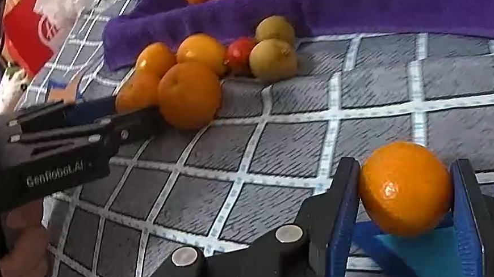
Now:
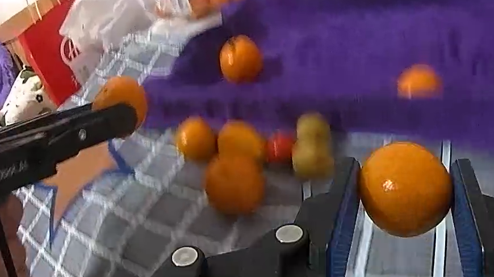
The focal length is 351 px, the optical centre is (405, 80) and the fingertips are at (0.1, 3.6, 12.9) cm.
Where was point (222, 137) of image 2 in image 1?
[181, 52]
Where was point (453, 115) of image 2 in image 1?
out of view
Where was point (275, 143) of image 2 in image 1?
[234, 47]
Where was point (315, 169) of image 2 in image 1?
[274, 67]
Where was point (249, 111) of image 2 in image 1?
[208, 24]
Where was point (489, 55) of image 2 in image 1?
out of view
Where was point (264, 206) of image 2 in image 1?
[225, 118]
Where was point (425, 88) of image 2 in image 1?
out of view
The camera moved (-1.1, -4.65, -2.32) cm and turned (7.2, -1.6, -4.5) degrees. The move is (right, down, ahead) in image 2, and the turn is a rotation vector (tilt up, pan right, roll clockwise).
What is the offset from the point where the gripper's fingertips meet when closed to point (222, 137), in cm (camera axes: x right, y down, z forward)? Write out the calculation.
Same point in image 1: (181, 52)
Lens distortion: too large to triangulate
Estimated depth ≈ 22.9 cm
Right of the camera ≈ -13.3 cm
Down from the camera ≈ 4.2 cm
From the fingertips = (right, down, depth) - fingertips = (-13.3, 4.2, 22.9) - (0.1, 3.6, 12.9) = (-13.4, 0.6, 10.0) cm
Between the fingers? no
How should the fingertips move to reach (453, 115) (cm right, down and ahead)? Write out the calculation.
Same point in image 1: out of view, so can't triangulate
Estimated depth ≈ 23.1 cm
Right of the camera = (x - centre x) × depth / focal length = (453 - 405) × 23.1 / 351 = 3.2 cm
Down from the camera = (y - centre y) × depth / focal length = (115 - 80) × 23.1 / 351 = 2.3 cm
From the fingertips = (right, down, depth) - fingertips = (3.2, 2.3, 23.1) - (0.1, 3.6, 12.9) = (3.1, -1.3, 10.2) cm
Between the fingers? no
